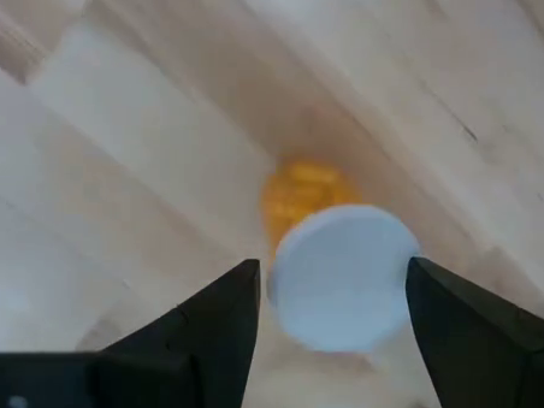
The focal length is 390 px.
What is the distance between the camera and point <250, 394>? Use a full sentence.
Measured from the camera, point <250, 394> is 197 mm away.
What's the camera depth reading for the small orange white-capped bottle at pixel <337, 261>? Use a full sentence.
The camera depth at the small orange white-capped bottle at pixel <337, 261> is 107 mm.
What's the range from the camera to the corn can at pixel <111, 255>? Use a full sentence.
I can't spot any corn can.
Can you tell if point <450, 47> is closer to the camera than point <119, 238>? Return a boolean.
True
